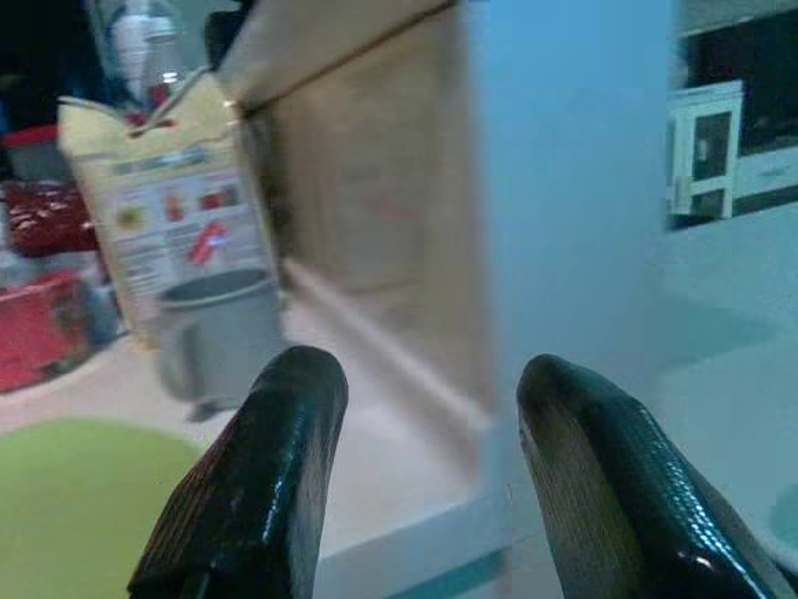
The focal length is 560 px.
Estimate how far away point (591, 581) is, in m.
0.072
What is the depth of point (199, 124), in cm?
52.1
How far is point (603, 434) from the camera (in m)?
0.070
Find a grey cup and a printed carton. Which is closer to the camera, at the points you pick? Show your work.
Grey cup: pixel (223, 330), depth ≈ 35.9 cm
Printed carton: pixel (161, 206), depth ≈ 49.3 cm
Depths: 35.9 < 49.3
Answer: grey cup
